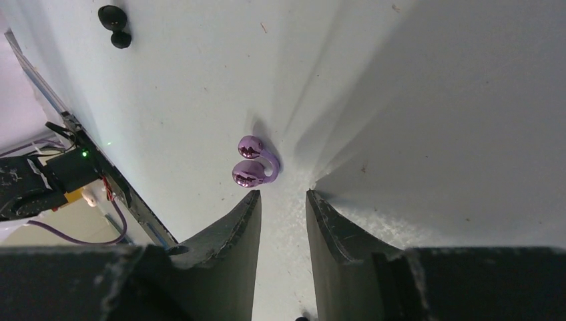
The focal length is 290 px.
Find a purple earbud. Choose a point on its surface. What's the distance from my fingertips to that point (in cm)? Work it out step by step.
Where the fingertips would meet: at (284, 194), depth ≈ 14.9 cm
Purple earbud: at (254, 162), depth ≈ 15.9 cm
Ahead = object depth − fingertip depth = 15.9 − 14.9 = 1.0 cm
Right of the fingertips ≈ -1.6 cm
Down from the fingertips ≈ -1.7 cm
Straight-line distance = √(ahead² + right² + down²) = √(1.0² + (-1.6)² + (-1.7)²) = 2.5 cm
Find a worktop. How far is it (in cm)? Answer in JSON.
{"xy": [414, 100], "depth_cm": 9.1}
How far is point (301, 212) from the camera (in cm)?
16.4
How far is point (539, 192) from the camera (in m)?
0.08
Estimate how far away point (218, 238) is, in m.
0.08
